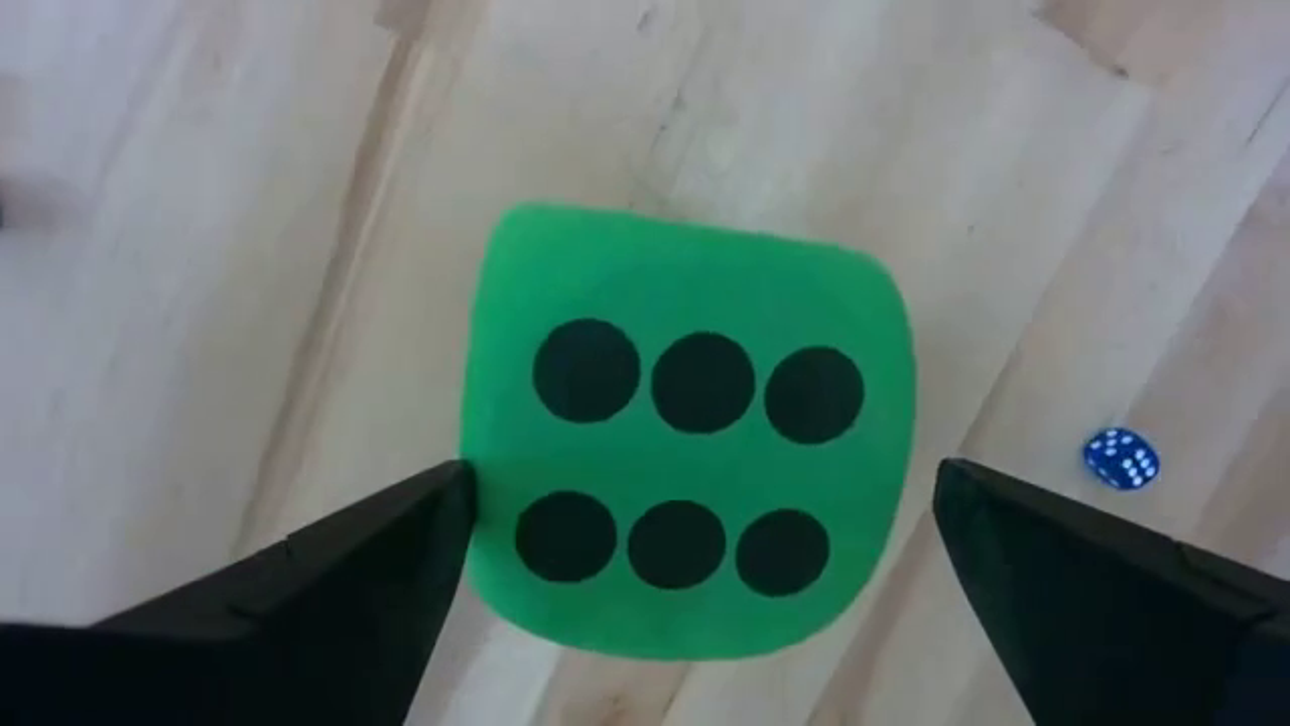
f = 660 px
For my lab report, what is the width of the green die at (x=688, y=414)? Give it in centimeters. 7.1
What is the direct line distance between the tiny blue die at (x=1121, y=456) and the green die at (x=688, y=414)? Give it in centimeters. 17.0
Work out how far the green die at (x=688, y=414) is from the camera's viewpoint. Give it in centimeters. 9.8
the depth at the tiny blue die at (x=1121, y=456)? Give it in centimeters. 19.7
